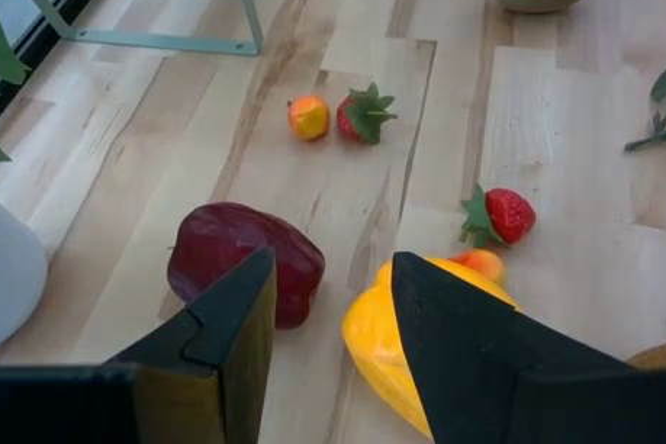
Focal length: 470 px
Q1. Sweeping your gaze from the left side of the picture, which of the yellow fruit at x=379, y=334 or the maroon fruit at x=216, y=245 would you notice earlier?
A1. the maroon fruit

Q2. After rotating the image a quarter turn to the left, would the yellow fruit at x=379, y=334 sit below or above the maroon fruit at x=216, y=245?
A2. above

